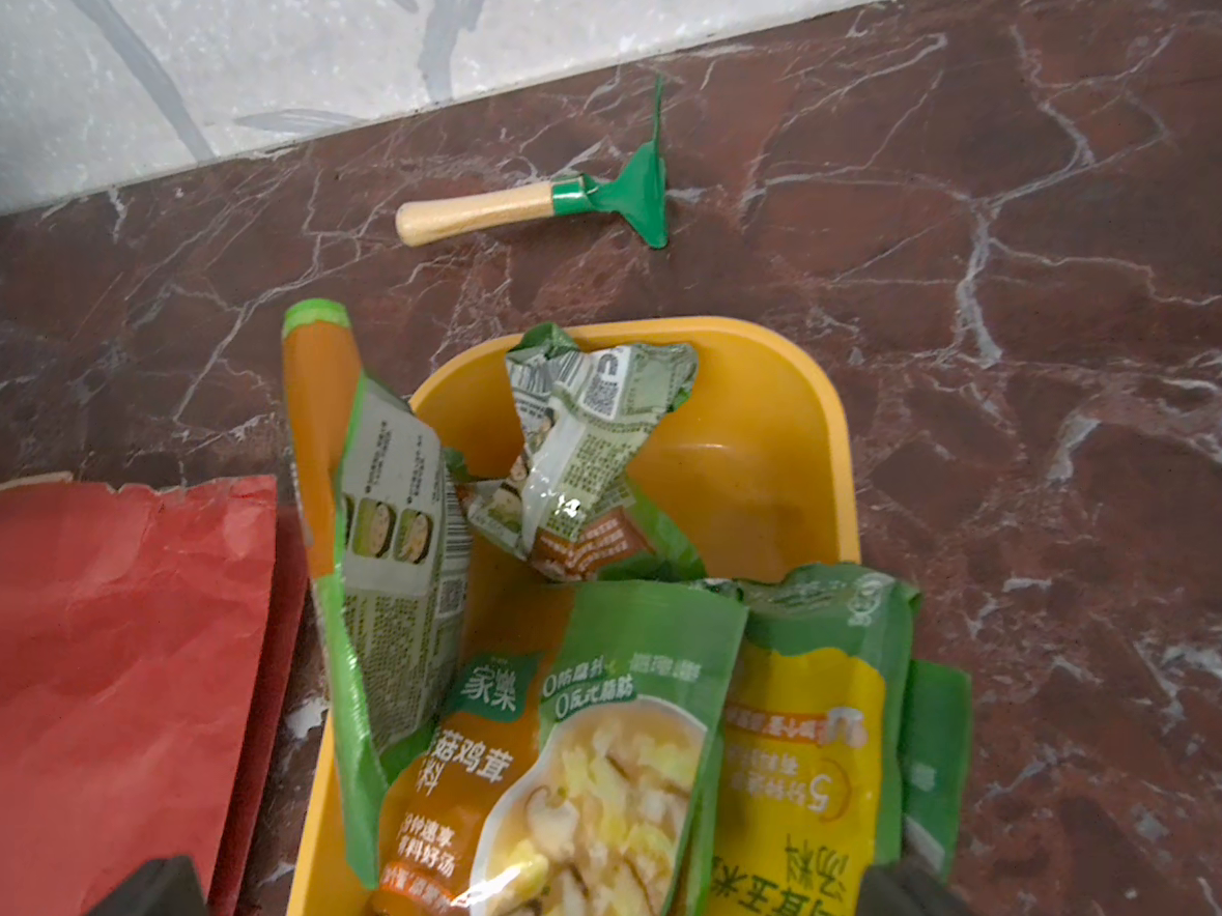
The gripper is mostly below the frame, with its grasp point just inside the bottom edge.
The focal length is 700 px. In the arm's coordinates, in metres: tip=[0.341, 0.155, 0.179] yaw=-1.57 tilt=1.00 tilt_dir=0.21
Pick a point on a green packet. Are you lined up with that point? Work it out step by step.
Green packet: at (569, 517)
Going straight down, the gripper lands at: (641, 894)
Gap right in the picture ≈ -0.016 m
Gap up in the picture ≈ 0.101 m
Picture right, in the arm's axes = (cos(yaw), sin(yaw)) = (cos(-1.57), sin(-1.57)) = (0.001, -1.000)
Picture up, in the arm's axes = (-sin(yaw), cos(yaw)) = (1.000, 0.001)
Move = gap right * picture right + gap up * picture up = -0.016 * (0.001, -1.000) + 0.101 * (1.000, 0.001) = (0.101, 0.016) m
New position = tip + move = (0.341, 0.155) + (0.101, 0.016) = (0.442, 0.171) m
Length of the move = sqrt(0.101^2 + 0.016^2) = 0.102 m
Lined up (within 0.02 m)? 0.102 >= 0.02, so no
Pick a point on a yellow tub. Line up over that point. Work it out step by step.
Yellow tub: at (742, 465)
Going straight down, the gripper lands at: (641, 894)
Gap right in the picture ≈ 0.042 m
Gap up in the picture ≈ 0.146 m
Picture right, in the arm's axes = (cos(yaw), sin(yaw)) = (cos(-1.57), sin(-1.57)) = (0.001, -1.000)
Picture up, in the arm's axes = (-sin(yaw), cos(yaw)) = (1.000, 0.001)
Move = gap right * picture right + gap up * picture up = 0.042 * (0.001, -1.000) + 0.146 * (1.000, 0.001) = (0.146, -0.042) m
New position = tip + move = (0.341, 0.155) + (0.146, -0.042) = (0.487, 0.113) m
Length of the move = sqrt(0.146^2 + (-0.042)^2) = 0.152 m
Already lined up (within 0.02 m)? 0.152 >= 0.02, so no
